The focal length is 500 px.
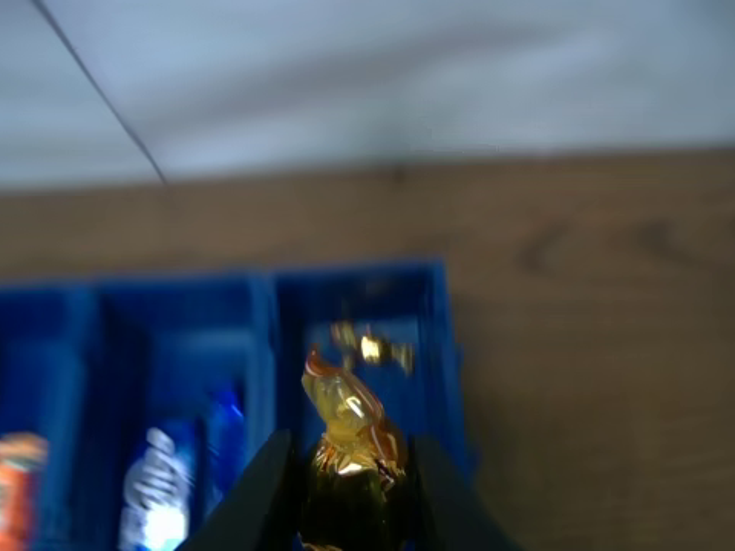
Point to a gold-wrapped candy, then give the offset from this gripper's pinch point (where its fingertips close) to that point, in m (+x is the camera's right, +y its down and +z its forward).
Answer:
[348, 436], offset (-0.003, -0.005, -0.017)

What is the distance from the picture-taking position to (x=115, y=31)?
0.26m

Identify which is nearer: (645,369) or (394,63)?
(394,63)

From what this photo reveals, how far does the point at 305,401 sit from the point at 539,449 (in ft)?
0.49

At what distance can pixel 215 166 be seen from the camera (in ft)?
1.25

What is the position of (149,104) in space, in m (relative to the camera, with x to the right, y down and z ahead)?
(-0.137, -0.107, 0.313)

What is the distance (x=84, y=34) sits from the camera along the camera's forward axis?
26.2 centimetres

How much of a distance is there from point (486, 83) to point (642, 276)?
0.18 metres

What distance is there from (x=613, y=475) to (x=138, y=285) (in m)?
0.30

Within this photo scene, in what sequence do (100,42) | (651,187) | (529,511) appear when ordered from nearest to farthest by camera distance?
1. (100,42)
2. (529,511)
3. (651,187)

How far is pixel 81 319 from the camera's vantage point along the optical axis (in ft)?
0.85

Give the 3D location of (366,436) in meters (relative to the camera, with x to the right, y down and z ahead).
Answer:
(0.000, 0.027, 0.082)

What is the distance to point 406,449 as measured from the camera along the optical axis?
8.5 centimetres

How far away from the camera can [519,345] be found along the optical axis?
33.8cm

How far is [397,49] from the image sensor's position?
0.944 feet

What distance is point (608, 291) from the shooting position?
0.35 meters

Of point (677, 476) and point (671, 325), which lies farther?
point (671, 325)

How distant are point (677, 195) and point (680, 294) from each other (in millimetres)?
84
